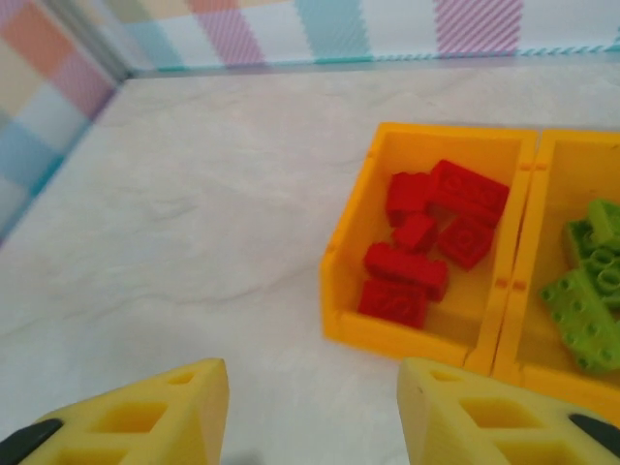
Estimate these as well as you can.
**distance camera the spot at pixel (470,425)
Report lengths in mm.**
60mm.

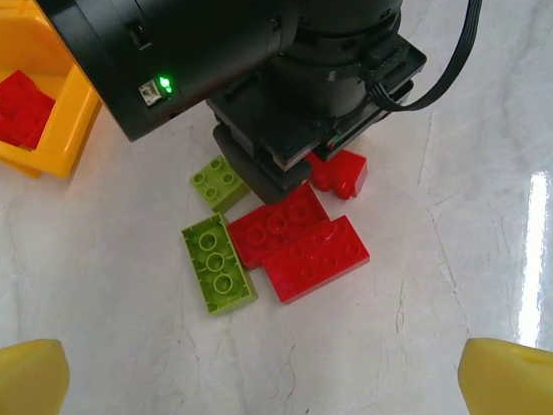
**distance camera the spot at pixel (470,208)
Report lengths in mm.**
263mm.

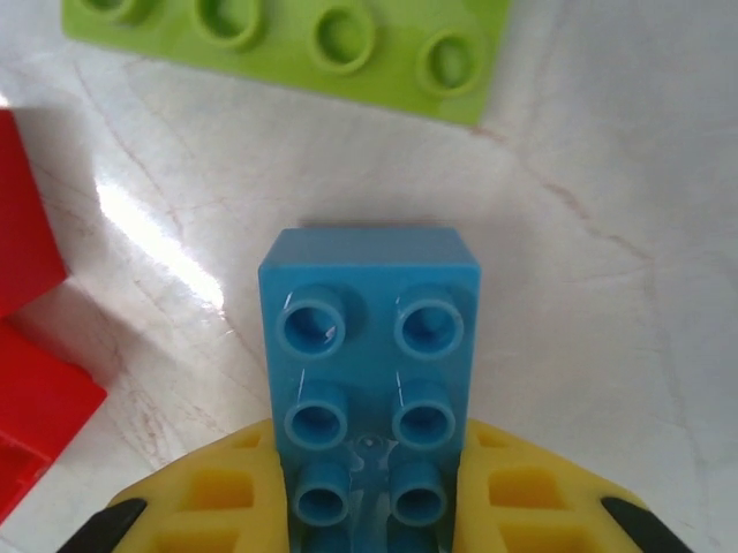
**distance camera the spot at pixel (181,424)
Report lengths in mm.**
100mm.

